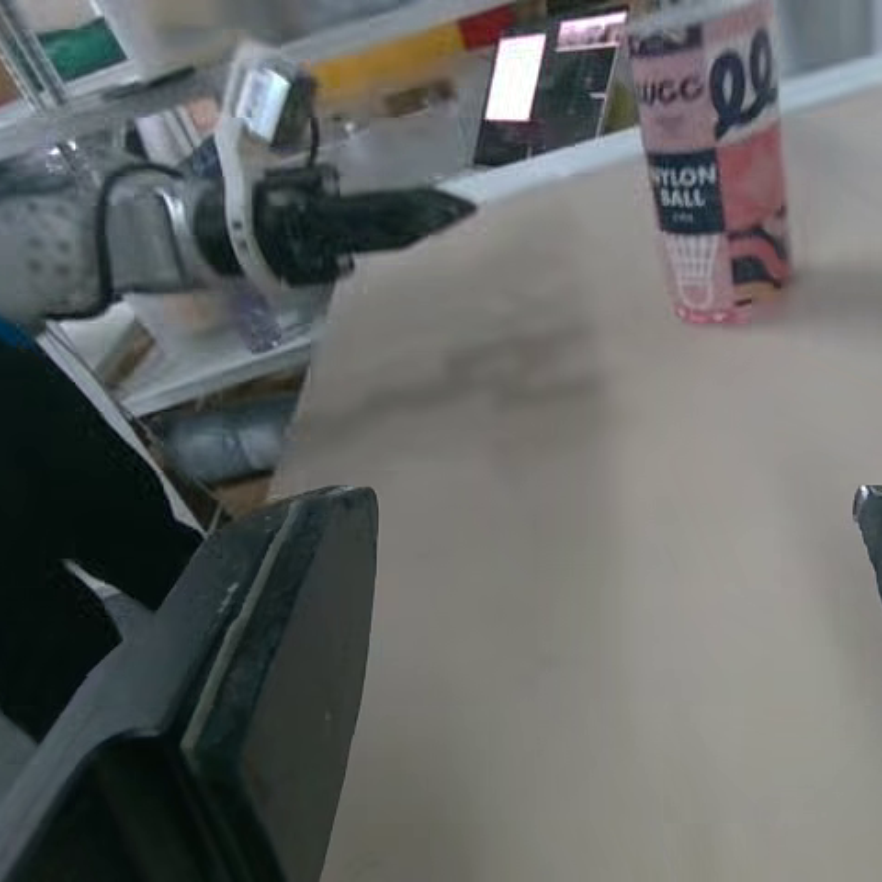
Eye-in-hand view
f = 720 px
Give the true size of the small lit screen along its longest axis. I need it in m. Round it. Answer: Roughly 0.12 m at its longest.
